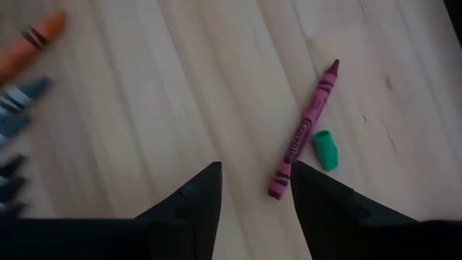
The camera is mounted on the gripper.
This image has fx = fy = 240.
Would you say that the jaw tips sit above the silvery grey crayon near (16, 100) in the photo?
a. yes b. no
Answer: b
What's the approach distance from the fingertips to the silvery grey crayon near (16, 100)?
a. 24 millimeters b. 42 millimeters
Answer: a
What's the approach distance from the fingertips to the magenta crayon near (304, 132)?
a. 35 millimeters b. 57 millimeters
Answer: a
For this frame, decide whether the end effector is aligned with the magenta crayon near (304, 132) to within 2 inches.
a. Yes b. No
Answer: a
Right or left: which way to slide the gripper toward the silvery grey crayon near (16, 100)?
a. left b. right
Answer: a
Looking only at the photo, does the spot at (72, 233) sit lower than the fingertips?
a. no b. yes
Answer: b
